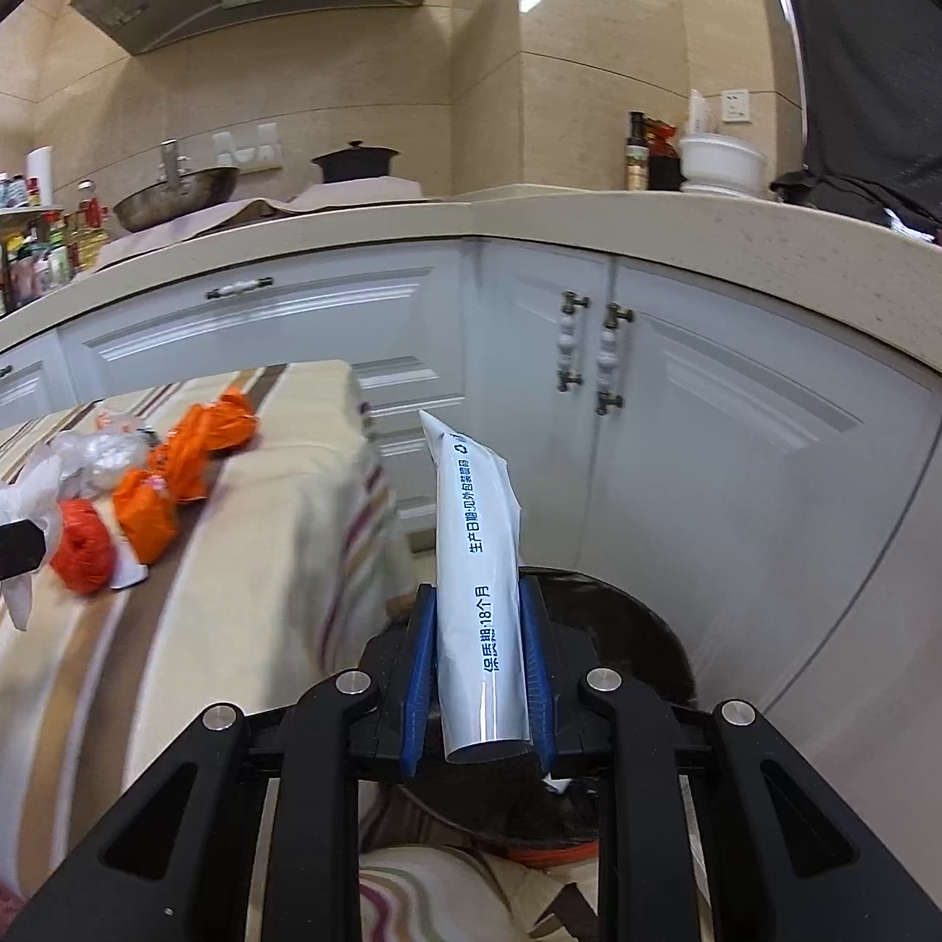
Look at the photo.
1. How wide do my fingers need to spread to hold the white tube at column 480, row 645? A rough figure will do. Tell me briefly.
Around 2 centimeters across.
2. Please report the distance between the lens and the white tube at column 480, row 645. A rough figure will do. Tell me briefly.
I'd say 10 centimeters.
